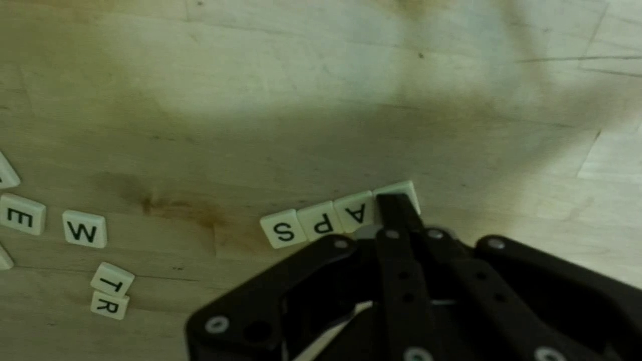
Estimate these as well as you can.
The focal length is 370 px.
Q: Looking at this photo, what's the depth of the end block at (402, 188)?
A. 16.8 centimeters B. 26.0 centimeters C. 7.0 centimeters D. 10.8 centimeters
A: A. 16.8 centimeters
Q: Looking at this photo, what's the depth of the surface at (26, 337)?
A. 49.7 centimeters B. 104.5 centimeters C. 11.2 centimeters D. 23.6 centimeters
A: D. 23.6 centimeters
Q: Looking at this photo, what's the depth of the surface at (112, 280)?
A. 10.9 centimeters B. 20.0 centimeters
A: B. 20.0 centimeters
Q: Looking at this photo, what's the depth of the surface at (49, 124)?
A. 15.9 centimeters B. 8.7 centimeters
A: A. 15.9 centimeters
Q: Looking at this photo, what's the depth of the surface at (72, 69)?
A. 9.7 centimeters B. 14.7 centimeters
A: B. 14.7 centimeters
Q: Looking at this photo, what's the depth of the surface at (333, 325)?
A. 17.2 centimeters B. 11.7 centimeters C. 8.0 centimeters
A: B. 11.7 centimeters
